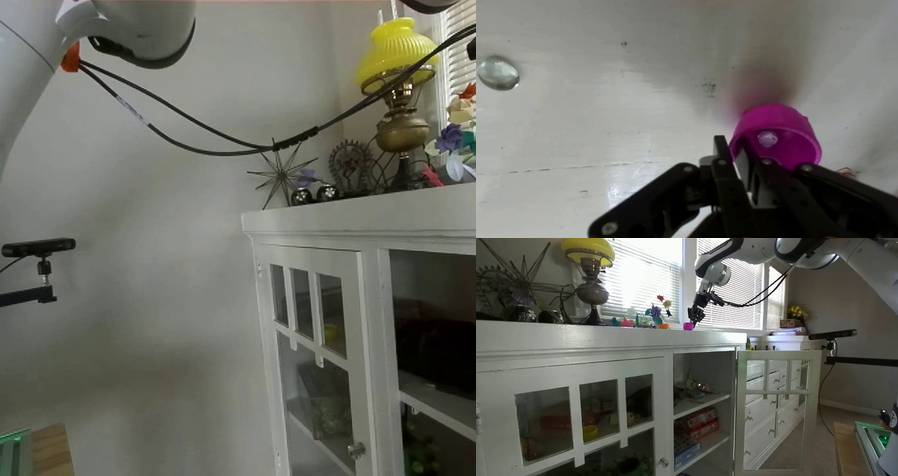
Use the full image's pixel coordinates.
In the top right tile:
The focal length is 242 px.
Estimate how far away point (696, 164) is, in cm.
21.4
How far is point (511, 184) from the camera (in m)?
0.190
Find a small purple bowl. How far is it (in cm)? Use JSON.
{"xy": [774, 119], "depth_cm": 15.7}
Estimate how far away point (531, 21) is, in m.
0.126
